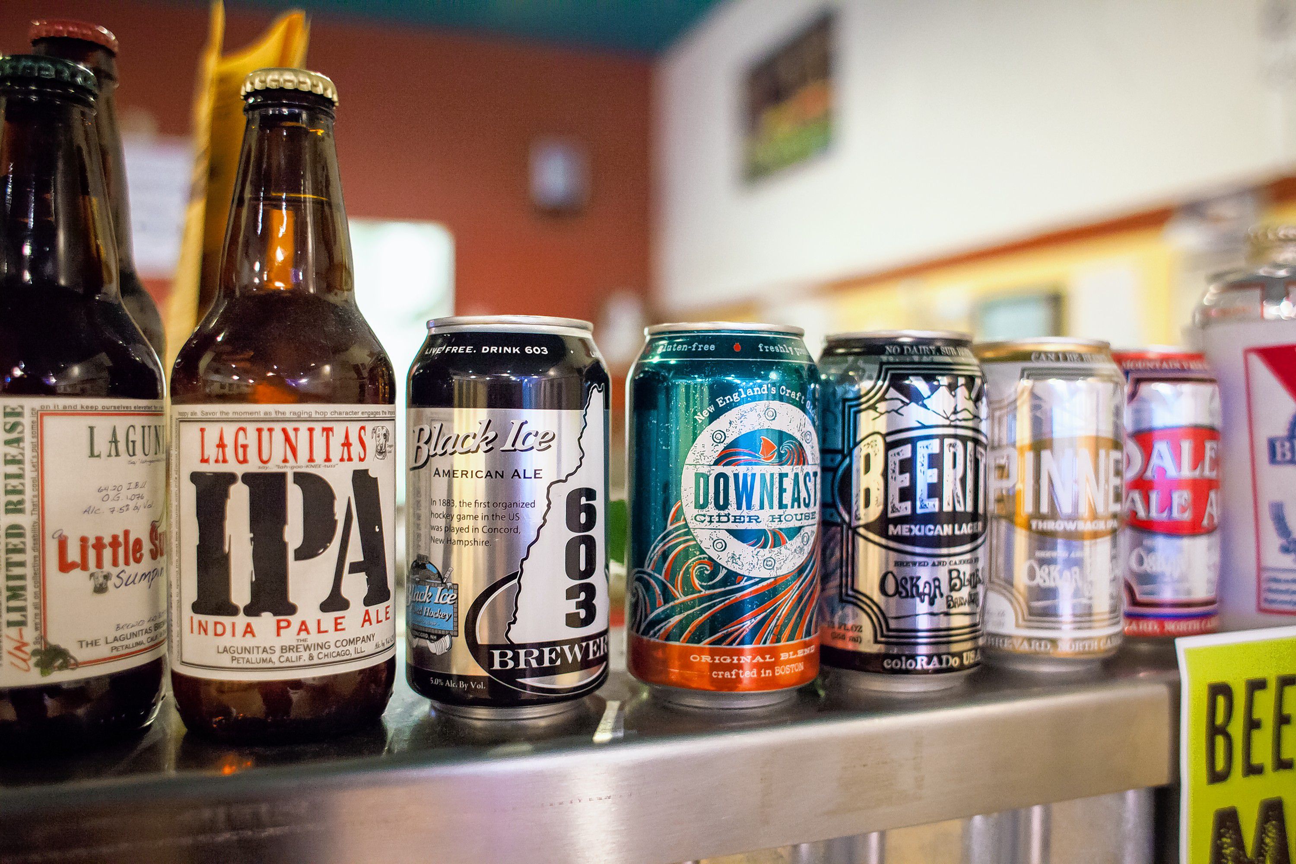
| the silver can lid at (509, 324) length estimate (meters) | 0.053 |
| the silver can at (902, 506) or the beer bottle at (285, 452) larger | beer bottle |
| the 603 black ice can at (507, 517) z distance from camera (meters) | 0.376 |
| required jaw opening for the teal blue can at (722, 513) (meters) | 0.062 |
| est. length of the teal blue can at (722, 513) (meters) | 0.127 |
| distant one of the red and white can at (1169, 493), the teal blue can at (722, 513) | red and white can |
